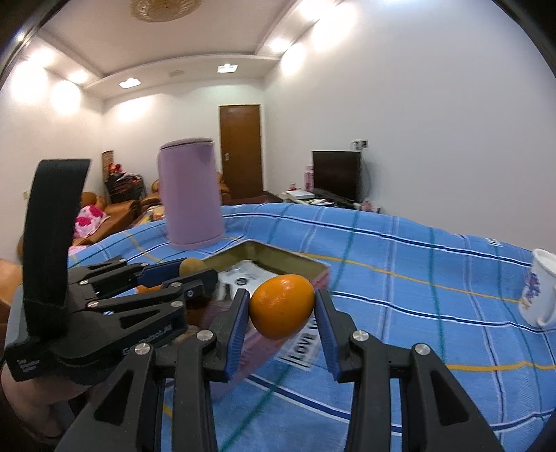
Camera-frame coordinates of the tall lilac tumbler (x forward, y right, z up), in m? (0.390, -0.180, 0.091)
